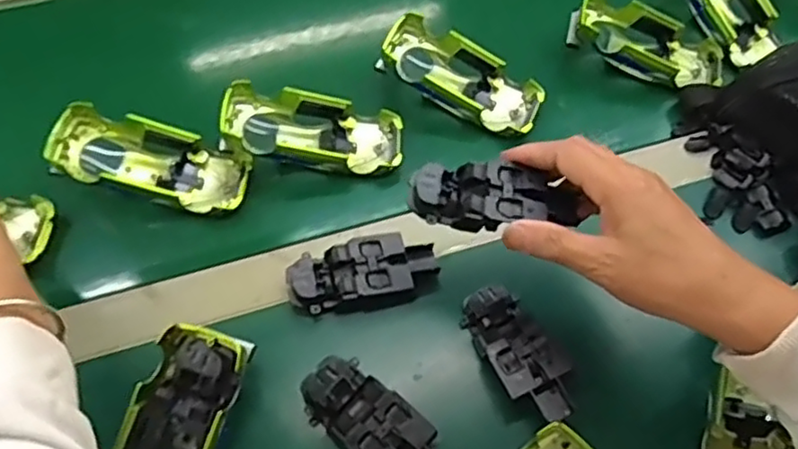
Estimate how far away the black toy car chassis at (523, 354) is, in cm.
42.5
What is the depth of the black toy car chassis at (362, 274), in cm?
44.7
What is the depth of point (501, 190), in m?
0.381
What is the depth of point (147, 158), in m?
0.464
